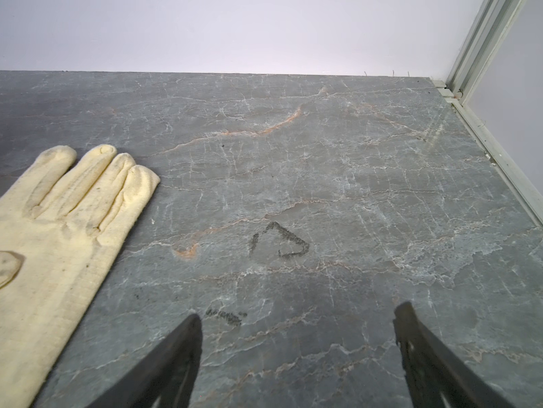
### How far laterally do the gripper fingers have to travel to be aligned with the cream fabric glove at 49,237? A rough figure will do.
left 8in

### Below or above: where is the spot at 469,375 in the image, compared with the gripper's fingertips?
below

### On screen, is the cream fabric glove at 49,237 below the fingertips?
no

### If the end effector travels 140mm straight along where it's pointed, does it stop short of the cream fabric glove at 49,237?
no

